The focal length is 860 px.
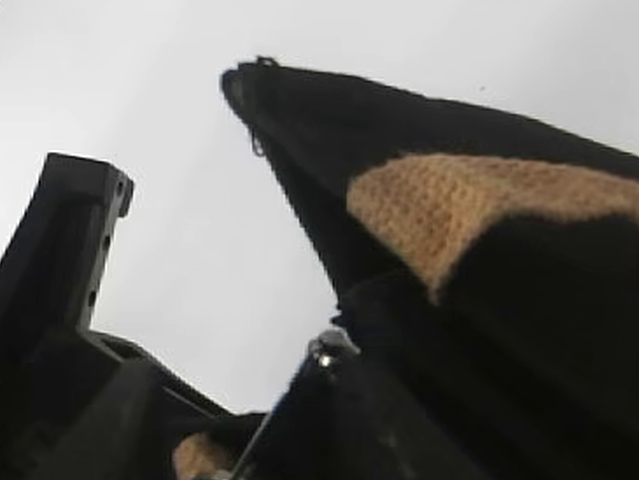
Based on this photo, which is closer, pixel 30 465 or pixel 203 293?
pixel 30 465

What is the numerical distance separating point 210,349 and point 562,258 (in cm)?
30.7

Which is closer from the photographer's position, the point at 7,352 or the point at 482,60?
the point at 7,352

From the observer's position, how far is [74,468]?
86 millimetres

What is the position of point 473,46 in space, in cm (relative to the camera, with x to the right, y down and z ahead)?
(6.4, -8.1, 36.7)

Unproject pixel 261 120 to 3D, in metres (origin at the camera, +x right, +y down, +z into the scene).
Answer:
(-0.010, -0.021, 0.152)

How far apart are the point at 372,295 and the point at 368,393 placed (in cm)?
3.0

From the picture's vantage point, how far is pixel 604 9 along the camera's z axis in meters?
0.333

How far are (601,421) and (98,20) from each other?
52.0cm

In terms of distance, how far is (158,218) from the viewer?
46.8 cm

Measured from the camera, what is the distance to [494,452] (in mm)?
117

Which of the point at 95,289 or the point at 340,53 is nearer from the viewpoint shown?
the point at 95,289

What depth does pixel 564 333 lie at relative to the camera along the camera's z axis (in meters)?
0.119

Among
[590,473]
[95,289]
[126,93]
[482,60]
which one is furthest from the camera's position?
[126,93]

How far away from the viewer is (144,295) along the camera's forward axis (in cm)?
45.8

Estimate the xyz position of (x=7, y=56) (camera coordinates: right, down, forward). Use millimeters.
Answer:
(-234, -138, 636)

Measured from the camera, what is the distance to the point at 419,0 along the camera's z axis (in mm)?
394

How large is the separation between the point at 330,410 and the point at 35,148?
49.8 centimetres

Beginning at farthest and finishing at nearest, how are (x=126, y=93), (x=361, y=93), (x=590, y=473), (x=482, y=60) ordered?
1. (x=126, y=93)
2. (x=482, y=60)
3. (x=361, y=93)
4. (x=590, y=473)

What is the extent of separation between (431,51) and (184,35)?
0.179 metres

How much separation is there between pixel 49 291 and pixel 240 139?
243mm

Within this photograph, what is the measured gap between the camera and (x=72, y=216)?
217 mm

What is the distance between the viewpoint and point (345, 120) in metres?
0.155
